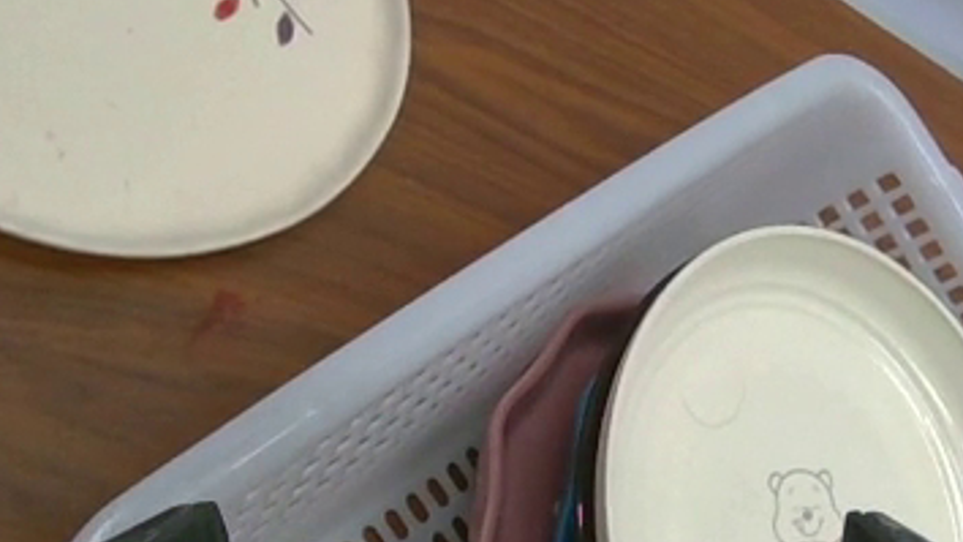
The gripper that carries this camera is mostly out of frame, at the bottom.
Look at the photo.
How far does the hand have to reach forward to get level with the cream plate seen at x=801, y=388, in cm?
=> It's 15.0 centimetres.
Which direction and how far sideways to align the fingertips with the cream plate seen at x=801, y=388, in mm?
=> From here, 82 millimetres right.
